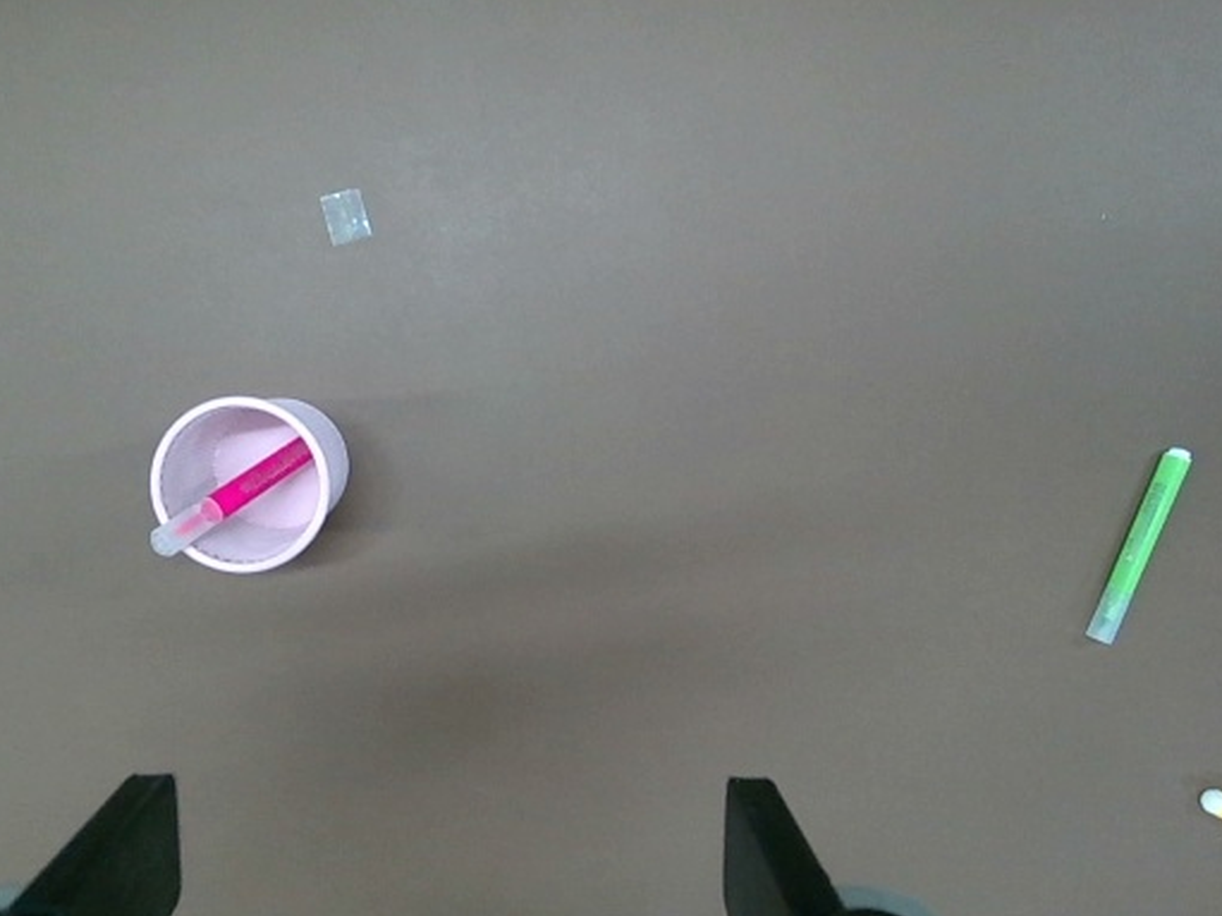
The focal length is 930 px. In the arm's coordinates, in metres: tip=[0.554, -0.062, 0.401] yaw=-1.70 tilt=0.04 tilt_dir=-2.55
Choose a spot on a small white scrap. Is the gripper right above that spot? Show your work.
Small white scrap: pixel (345, 211)
Going straight down, the gripper lands at: (479, 471)
Gap right in the picture ≈ -0.075 m
Gap up in the picture ≈ 0.157 m
Picture right, in the arm's axes = (cos(yaw), sin(yaw)) = (cos(-1.70), sin(-1.70)) = (-0.129, -0.992)
Picture up, in the arm's axes = (-sin(yaw), cos(yaw)) = (0.992, -0.129)
Move = gap right * picture right + gap up * picture up = -0.075 * (-0.129, -0.992) + 0.157 * (0.992, -0.129) = (0.165, 0.054) m
Target = tip + move = (0.554, -0.062) + (0.165, 0.054) = (0.719, -0.008) m
Distance to move = sqrt(0.165^2 + 0.054^2) = 0.174 m
Lined up (within 0.02 m)? 0.174 >= 0.02, so no
